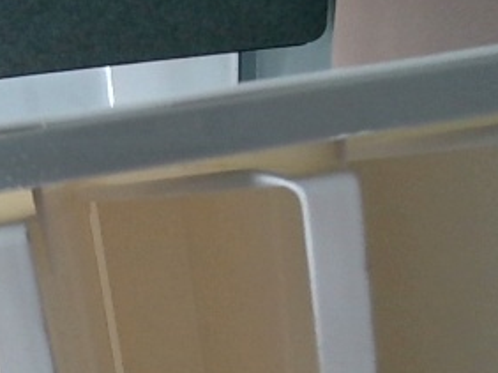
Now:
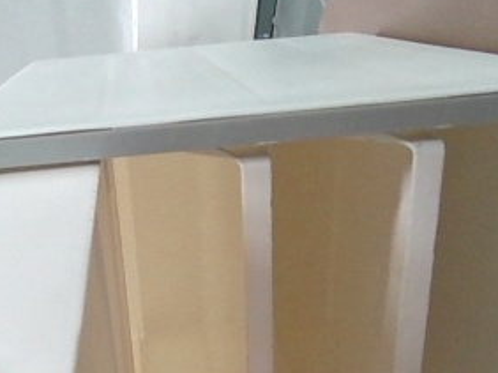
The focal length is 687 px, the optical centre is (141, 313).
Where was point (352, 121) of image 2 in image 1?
out of view
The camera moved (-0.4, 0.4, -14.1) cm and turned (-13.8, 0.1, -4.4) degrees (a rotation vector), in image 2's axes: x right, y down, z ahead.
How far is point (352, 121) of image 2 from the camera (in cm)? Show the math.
Match in image 1: out of view, so can't triangulate
Estimated depth ≈ 25.7 cm
